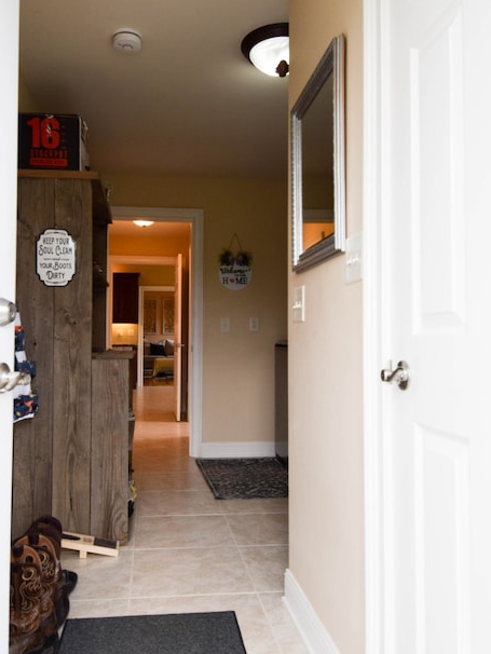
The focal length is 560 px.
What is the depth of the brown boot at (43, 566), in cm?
187.3
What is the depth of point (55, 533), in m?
2.16
